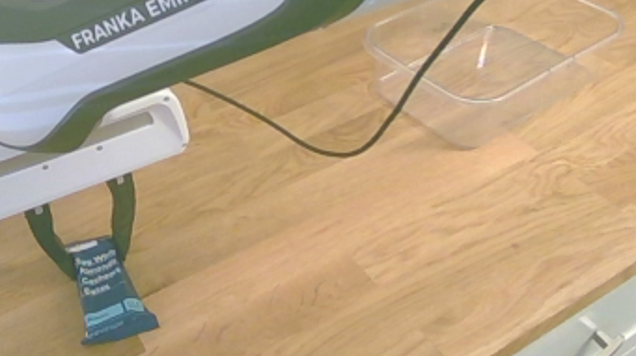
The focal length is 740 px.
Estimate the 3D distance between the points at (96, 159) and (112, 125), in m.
0.031
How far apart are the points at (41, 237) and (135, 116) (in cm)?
13.0
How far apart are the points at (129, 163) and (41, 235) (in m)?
0.095
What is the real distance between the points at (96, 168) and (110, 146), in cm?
2.2
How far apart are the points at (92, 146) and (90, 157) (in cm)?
1.0
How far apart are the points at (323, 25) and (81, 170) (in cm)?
32.3
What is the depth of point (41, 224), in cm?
60.6
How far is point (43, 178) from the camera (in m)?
0.578
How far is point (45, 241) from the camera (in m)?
0.616
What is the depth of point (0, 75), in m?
0.377
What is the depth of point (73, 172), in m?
0.588
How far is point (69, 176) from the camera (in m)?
0.588
